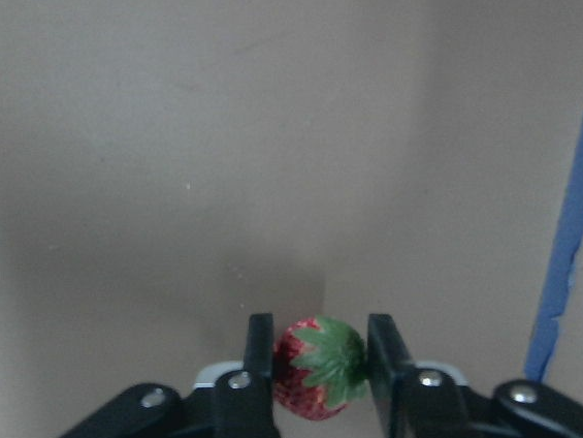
<question>what is distance of the point at (530, 405) to the camera
Roughly is fine. Answer in a sentence.</question>
<answer>The z-distance from the camera to the point at (530, 405) is 10 centimeters.</answer>
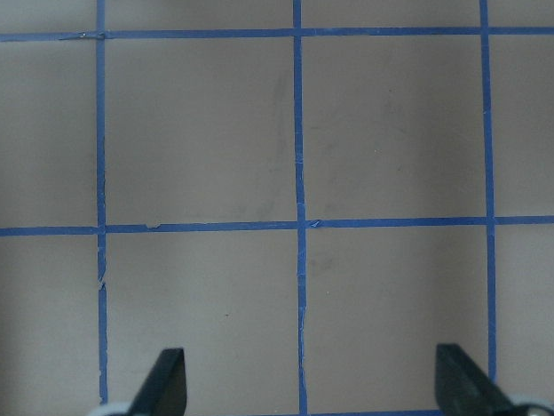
<question>what is distance of the point at (26, 329) to the camera
Roughly is fine. Answer in a sentence.</question>
<answer>The z-distance from the camera to the point at (26, 329) is 50 centimeters.</answer>
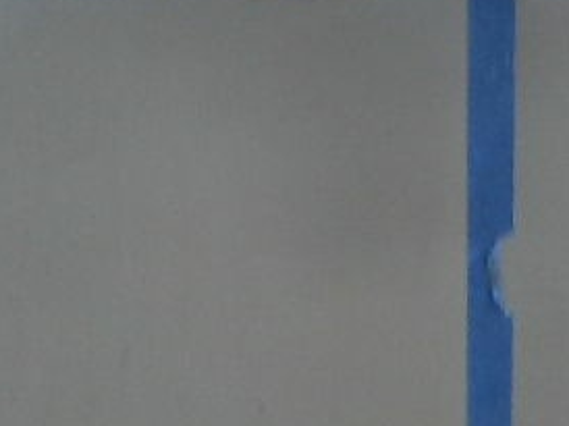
<question>what is distance of the point at (565, 275) to the camera
Roughly is fine. Answer in a sentence.</question>
<answer>The z-distance from the camera to the point at (565, 275) is 20 centimeters.</answer>
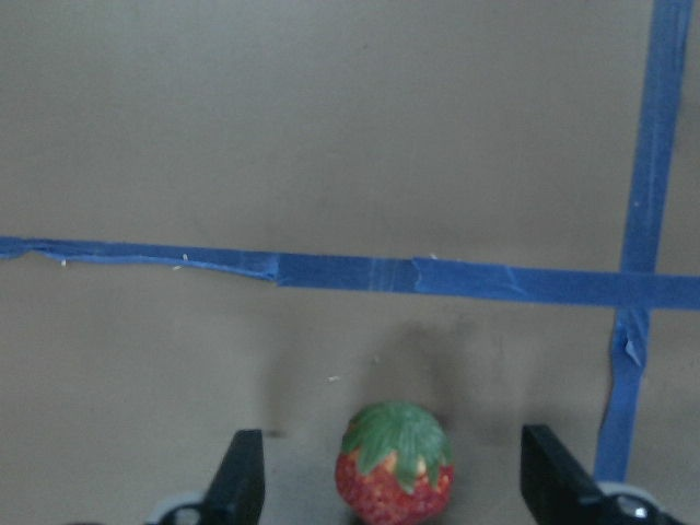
<question>what is distance of the point at (485, 348) to the camera
Roughly is fine. Answer in a sentence.</question>
<answer>The z-distance from the camera to the point at (485, 348) is 15 centimeters.</answer>
